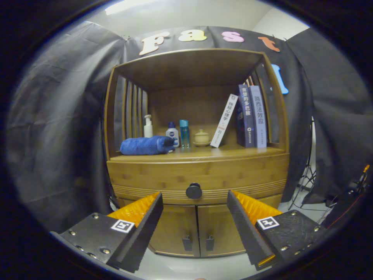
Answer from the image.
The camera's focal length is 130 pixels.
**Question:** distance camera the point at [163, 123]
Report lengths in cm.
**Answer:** 67.6

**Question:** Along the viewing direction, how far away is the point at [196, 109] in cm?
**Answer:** 65.4

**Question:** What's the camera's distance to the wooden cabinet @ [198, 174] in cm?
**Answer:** 29.8

